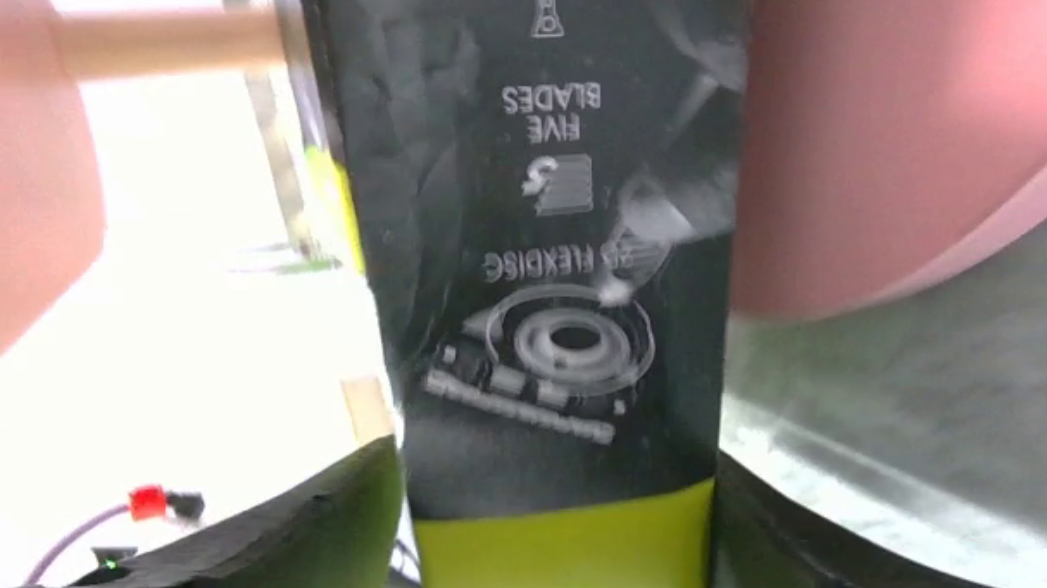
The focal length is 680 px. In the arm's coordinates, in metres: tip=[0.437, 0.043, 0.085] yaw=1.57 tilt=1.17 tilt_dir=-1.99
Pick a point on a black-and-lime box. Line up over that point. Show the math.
Black-and-lime box: at (552, 304)
Where the gripper would land: (791, 386)
Offset right in the image ≈ 0.029 m (measured in the arm's xy plane; from this camera angle, the point appears left of the landing spot)
Offset up in the image ≈ 0.048 m
Image right, in the arm's axes = (cos(yaw), sin(yaw)) = (cos(1.57), sin(1.57)) = (0.001, 1.000)
Image up, in the arm's axes = (-sin(yaw), cos(yaw)) = (-1.000, 0.001)
Move = offset right × image right + offset up × image up = 0.029 × (0.001, 1.000) + 0.048 × (-1.000, 0.001) = (-0.048, 0.029) m
New position = tip + move = (0.437, 0.043) + (-0.048, 0.029) = (0.389, 0.072) m
Distance to move = √((-0.048)² + 0.029²) = 0.056 m
Lined up before moving (within 0.02 m)? 0.056 ≥ 0.02, so no
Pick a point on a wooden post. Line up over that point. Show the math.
Wooden post: at (173, 37)
Where the gripper would land: (791, 386)
Offset right in the image ≈ -0.288 m
Offset up in the image ≈ 0.075 m
Image right, in the arm's axes = (cos(yaw), sin(yaw)) = (cos(1.57), sin(1.57)) = (0.001, 1.000)
Image up, in the arm's axes = (-sin(yaw), cos(yaw)) = (-1.000, 0.001)
Move = offset right × image right + offset up × image up = -0.288 × (0.001, 1.000) + 0.075 × (-1.000, 0.001) = (-0.075, -0.288) m
New position = tip + move = (0.437, 0.043) + (-0.075, -0.288) = (0.362, -0.245) m
Distance to move = √((-0.075)² + (-0.288)²) = 0.298 m
Lined up before moving (within 0.02 m)? 0.298 ≥ 0.02, so no
